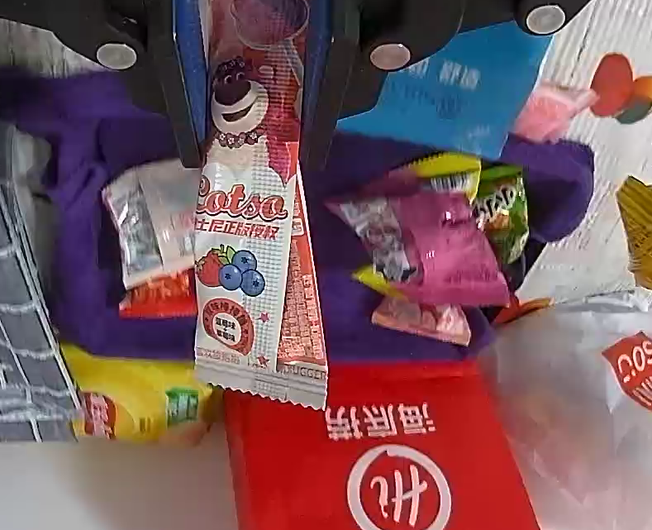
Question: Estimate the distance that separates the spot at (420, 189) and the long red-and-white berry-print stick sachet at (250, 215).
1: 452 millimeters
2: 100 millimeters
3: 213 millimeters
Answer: 3

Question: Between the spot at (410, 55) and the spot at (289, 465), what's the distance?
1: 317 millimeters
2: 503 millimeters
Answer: 1

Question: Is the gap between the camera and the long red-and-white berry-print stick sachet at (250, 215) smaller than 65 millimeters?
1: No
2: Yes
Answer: 1

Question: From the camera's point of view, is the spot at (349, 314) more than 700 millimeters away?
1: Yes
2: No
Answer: 2

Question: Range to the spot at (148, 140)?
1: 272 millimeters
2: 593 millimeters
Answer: 1

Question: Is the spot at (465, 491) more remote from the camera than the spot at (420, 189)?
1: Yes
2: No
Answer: 1

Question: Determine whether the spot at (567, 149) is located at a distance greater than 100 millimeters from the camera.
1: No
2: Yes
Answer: 2

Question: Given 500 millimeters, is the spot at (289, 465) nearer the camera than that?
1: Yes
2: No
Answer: 1

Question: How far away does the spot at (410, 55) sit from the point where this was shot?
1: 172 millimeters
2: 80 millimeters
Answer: 2

